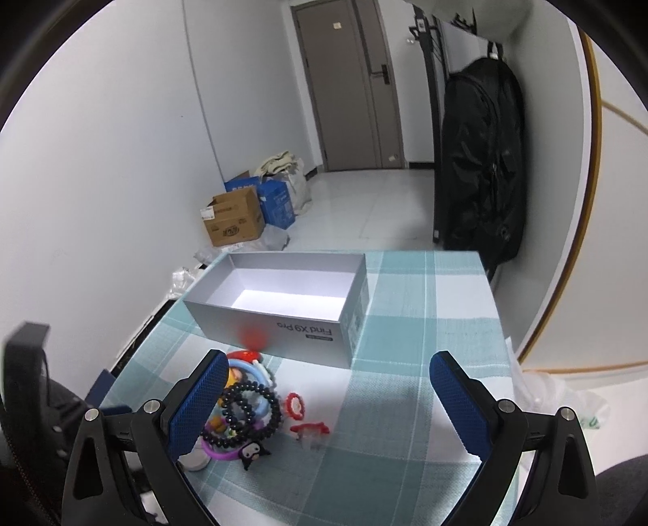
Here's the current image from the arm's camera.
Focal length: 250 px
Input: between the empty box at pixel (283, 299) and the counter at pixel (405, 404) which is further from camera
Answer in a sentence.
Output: Of the empty box at pixel (283, 299) and the counter at pixel (405, 404), the one farther from the camera is the empty box.
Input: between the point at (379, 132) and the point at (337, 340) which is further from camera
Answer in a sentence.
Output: Of the point at (379, 132) and the point at (337, 340), the one farther from the camera is the point at (379, 132).
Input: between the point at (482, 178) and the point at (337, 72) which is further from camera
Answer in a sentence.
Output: Of the point at (482, 178) and the point at (337, 72), the one farther from the camera is the point at (337, 72).
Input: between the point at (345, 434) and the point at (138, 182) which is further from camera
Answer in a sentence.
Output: Of the point at (345, 434) and the point at (138, 182), the one farther from the camera is the point at (138, 182).
